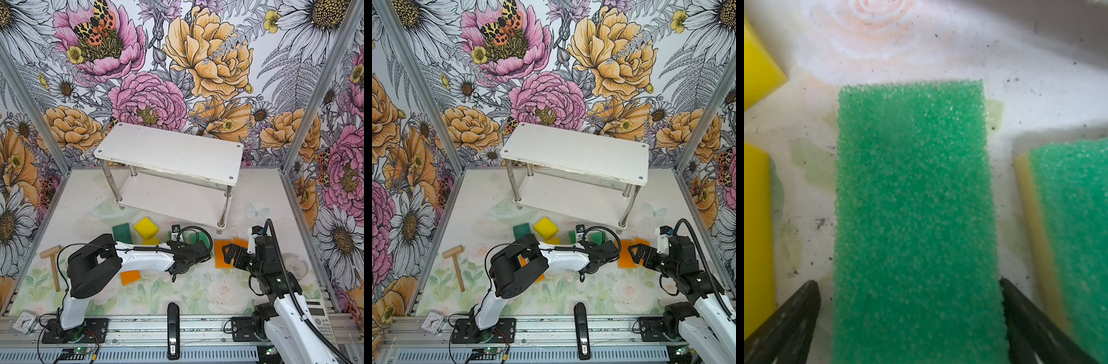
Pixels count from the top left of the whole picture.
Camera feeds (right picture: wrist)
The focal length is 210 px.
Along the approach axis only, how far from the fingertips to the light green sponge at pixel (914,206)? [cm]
Approximately 0.8 centimetres

